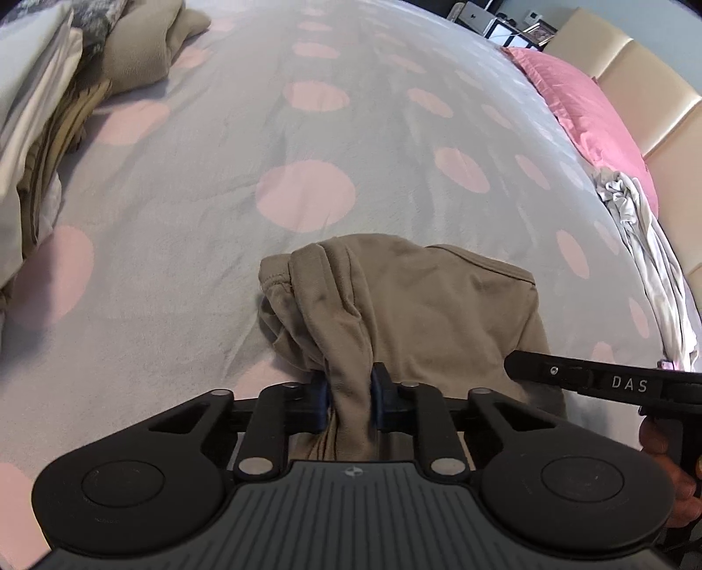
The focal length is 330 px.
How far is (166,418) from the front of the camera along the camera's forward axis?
0.074 meters

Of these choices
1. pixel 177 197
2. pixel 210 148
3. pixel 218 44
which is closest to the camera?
pixel 177 197

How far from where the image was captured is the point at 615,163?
658 mm

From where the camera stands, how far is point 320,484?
5.5 centimetres

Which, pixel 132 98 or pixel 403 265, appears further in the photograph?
pixel 132 98

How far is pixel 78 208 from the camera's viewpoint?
0.154m

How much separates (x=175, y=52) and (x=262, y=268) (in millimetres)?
320

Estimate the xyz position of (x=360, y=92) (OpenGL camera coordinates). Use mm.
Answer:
(7, 232, -332)

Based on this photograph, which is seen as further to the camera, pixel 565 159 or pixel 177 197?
pixel 565 159

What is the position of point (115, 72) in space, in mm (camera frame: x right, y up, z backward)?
(-210, 193, -178)

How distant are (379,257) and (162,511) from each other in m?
0.152

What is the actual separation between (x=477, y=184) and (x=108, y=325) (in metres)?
0.338

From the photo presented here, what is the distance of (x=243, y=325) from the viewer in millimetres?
165

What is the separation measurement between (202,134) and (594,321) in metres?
0.422

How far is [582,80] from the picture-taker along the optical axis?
795mm

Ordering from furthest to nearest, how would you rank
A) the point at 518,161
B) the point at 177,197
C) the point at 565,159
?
the point at 565,159 → the point at 518,161 → the point at 177,197

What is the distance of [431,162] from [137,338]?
0.290 meters

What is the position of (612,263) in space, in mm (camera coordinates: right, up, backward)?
(399, 45, -392)

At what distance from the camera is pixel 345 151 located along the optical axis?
0.261 meters

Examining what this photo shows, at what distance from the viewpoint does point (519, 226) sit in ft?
1.010

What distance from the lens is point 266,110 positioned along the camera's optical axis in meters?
0.257

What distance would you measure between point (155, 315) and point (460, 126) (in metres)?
0.412

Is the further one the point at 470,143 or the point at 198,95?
the point at 470,143
